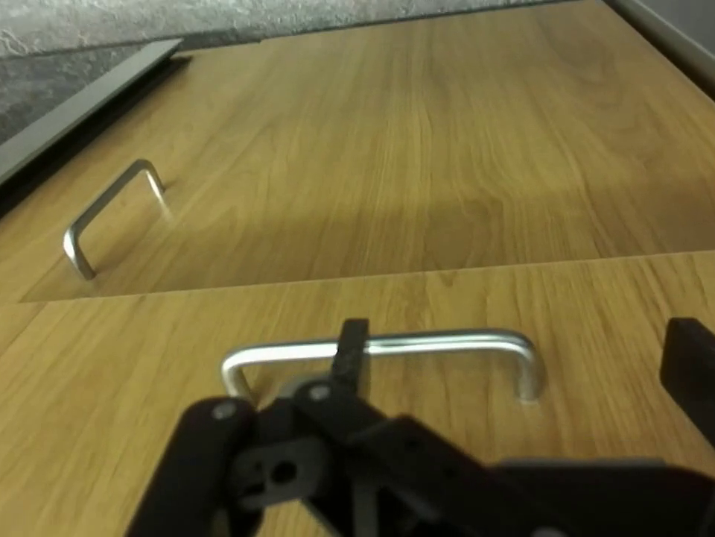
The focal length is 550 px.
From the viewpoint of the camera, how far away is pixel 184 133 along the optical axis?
51.4 cm

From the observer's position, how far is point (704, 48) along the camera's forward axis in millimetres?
451

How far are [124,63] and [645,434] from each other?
2.297 ft

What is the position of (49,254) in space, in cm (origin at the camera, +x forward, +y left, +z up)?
(36.5, 19.4, 0.9)

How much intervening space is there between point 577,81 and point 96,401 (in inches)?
17.74

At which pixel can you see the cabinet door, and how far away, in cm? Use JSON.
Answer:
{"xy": [449, 164], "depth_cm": 38.1}

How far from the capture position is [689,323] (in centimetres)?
14.1

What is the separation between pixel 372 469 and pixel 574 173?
30.4cm

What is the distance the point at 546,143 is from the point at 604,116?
0.066m

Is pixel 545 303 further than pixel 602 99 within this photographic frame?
No

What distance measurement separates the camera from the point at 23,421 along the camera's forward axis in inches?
9.26

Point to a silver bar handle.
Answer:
(449,341)

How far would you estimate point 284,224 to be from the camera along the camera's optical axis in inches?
13.67

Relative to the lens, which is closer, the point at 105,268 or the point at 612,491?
the point at 612,491

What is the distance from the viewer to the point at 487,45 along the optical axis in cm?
61.0

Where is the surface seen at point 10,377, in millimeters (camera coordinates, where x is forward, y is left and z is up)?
(258, 153, -49)

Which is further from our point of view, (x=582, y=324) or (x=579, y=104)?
(x=579, y=104)

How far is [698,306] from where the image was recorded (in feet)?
0.708

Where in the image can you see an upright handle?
[109,198]

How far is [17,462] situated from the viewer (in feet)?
0.716
